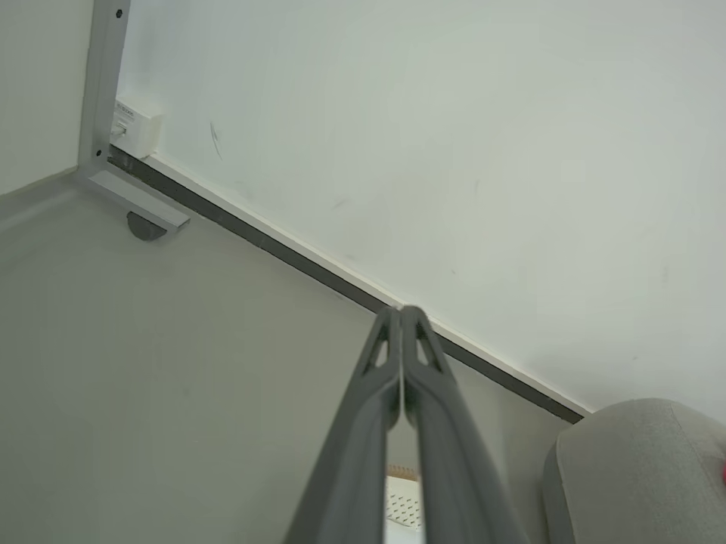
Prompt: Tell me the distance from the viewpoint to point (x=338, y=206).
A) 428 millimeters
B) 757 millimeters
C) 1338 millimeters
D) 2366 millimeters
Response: B) 757 millimeters

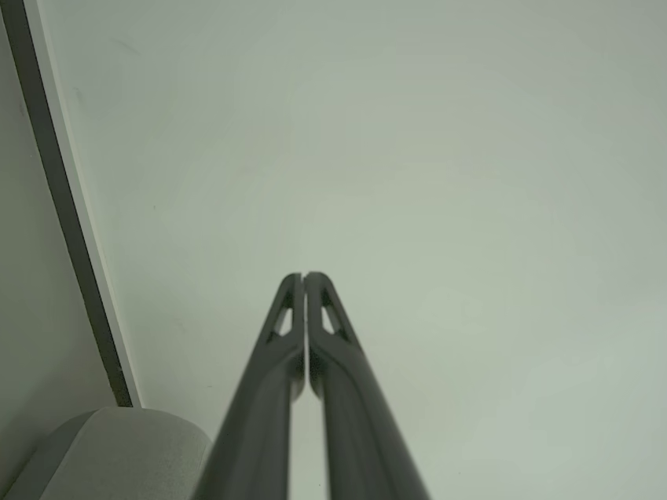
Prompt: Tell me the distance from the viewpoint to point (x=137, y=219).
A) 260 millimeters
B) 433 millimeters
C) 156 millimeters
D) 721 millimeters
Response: D) 721 millimeters

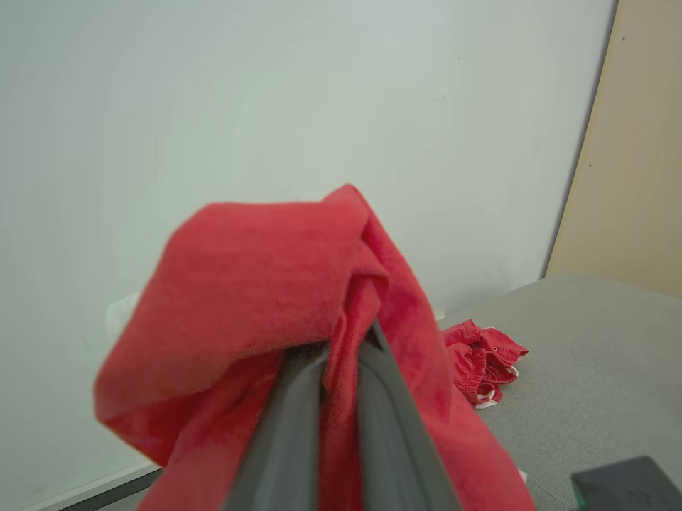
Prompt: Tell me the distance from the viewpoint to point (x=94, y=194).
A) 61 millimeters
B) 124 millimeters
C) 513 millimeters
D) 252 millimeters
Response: C) 513 millimeters

